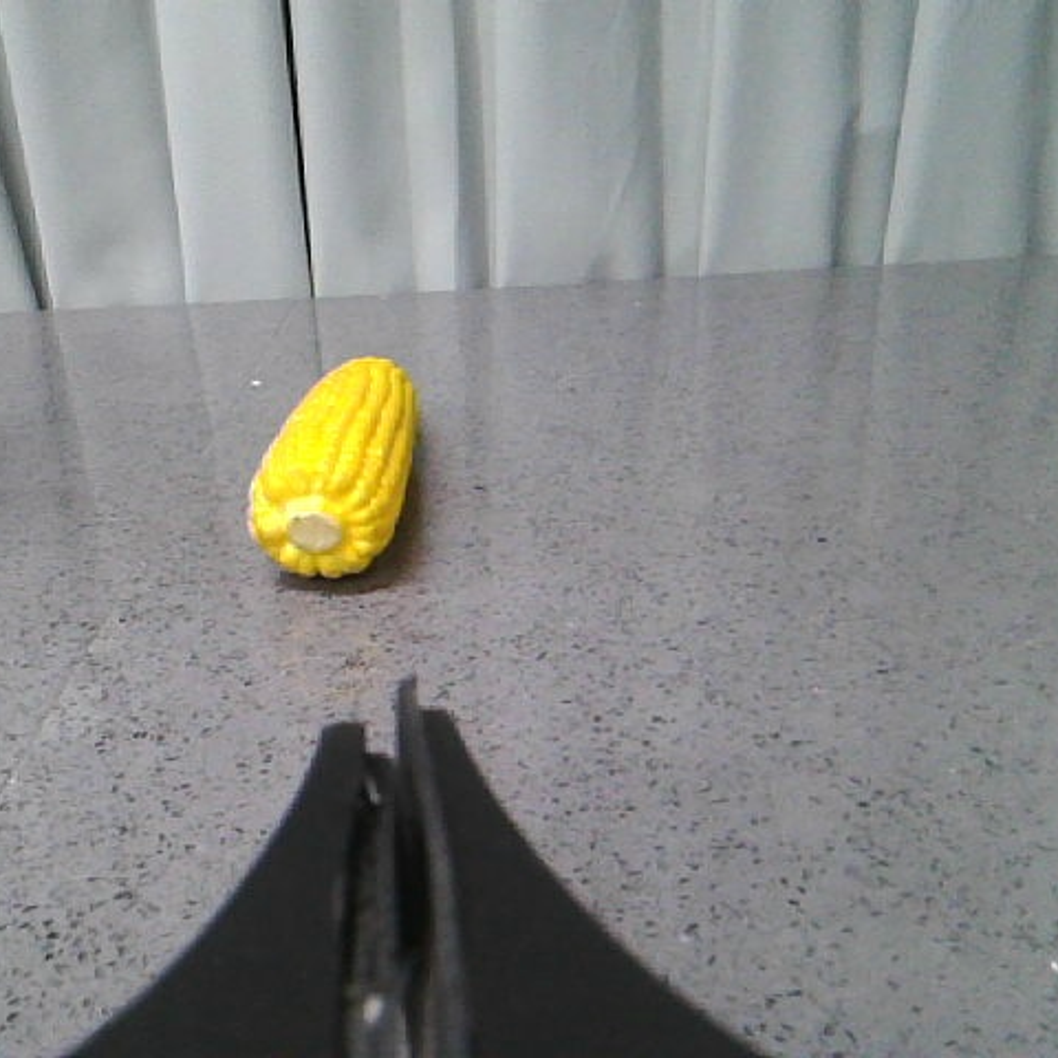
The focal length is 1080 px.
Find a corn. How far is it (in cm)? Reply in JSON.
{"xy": [329, 483], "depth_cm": 34.5}
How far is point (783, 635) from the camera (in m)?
0.314
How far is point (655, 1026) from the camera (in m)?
0.063
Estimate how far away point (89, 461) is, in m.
0.491
